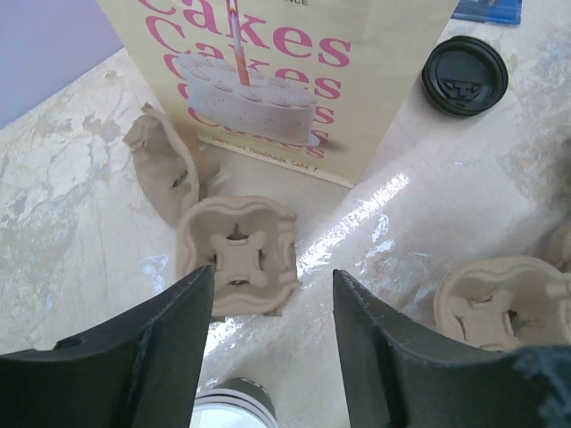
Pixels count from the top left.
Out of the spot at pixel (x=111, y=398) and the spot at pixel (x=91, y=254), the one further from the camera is the spot at pixel (x=91, y=254).
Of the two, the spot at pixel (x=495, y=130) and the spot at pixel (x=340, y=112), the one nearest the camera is the spot at pixel (x=340, y=112).
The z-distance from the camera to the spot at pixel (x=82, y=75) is 42.0 centimetres.
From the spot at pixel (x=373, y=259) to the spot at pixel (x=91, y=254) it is 30.0 centimetres.
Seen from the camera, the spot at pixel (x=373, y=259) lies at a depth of 36.7 centimetres.
